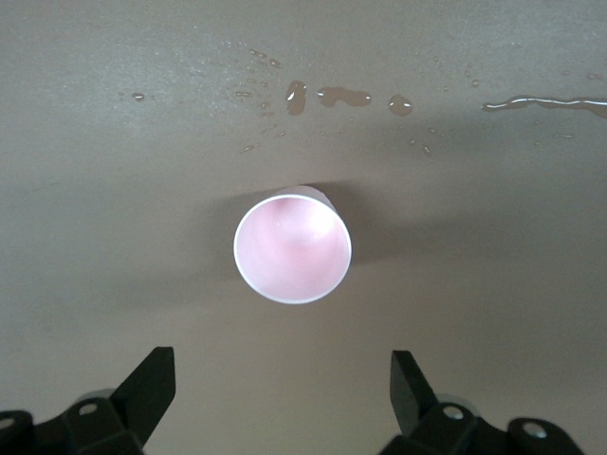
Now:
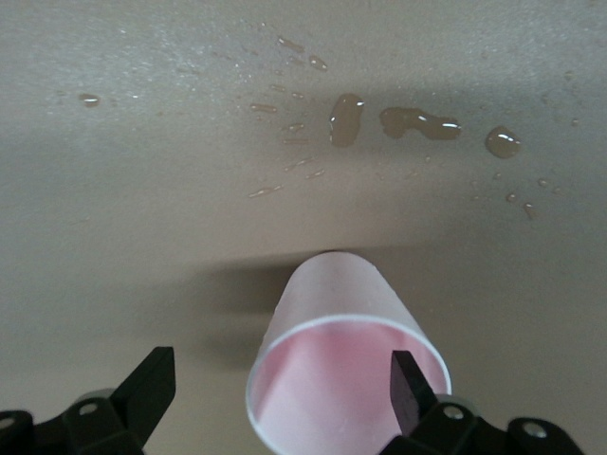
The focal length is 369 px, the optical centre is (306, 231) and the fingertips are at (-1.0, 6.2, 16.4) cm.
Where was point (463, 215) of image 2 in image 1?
[380, 156]
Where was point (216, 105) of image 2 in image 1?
[215, 94]
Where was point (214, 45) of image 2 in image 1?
[212, 58]
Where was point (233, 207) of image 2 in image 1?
[229, 160]
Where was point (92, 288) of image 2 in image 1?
[139, 224]
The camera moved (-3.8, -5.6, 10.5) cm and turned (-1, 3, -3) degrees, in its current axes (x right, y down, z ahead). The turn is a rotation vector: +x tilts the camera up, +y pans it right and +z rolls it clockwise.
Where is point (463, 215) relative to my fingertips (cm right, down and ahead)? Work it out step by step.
Match in image 1: (380, 156)
Lens distortion: small
With the camera's turn undone = (380, 156) rotated by (1, -3, 3) degrees = (364, 153)
Shift in x = 364 − 463 = -99 px
Pixels from centre = 364 − 306 = 58 px
Depth = (focal length × move right − pixels from centre × move ahead) / shift = (369 × (-3.8) − 58 × 10.5) / (-99) = (-1402.2 − 609) / (-99) = -2011.2 / (-99) = 20.3 cm
Right of the camera = (x − centre x) × depth / focal length = (463 − 306) × 20.3 / 369 = 8.6 cm
Down from the camera = (y − centre y) × depth / focal length = (215 − 231) × 20.3 / 369 = -0.9 cm
From the fingertips = (right, down, depth) − fingertips = (8.6, -0.9, 20.3) − (-1.0, 6.2, 16.4) = (9.6, -7.1, 3.9) cm
Would closing now pinch that exact spot? no
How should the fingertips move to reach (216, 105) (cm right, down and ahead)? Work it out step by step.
Match in image 1: (215, 94)
Lens distortion: small
With the camera's turn undone = (215, 94) rotated by (1, -3, 3) degrees = (201, 79)
Shift in y = 79 − 105 = -26 px
Pixels from centre = 79 − 231 = -152 px
Depth = (focal length × move down − pixels from centre × move ahead) / shift = (369 × (-5.6) − (-152) × 10.5) / (-26) = (-2066.4 − (-1596)) / (-26) = -470.4 / (-26) = 18.1 cm
Right of the camera = (x − centre x) × depth / focal length = (216 − 306) × 18.1 / 369 = -4.4 cm
Down from the camera = (y − centre y) × depth / focal length = (105 − 231) × 18.1 / 369 = -6.2 cm
From the fingertips = (right, down, depth) − fingertips = (-4.4, -6.2, 18.1) − (-1.0, 6.2, 16.4) = (-3.4, -12.4, 1.7) cm
Would closing now pinch that exact spot? no
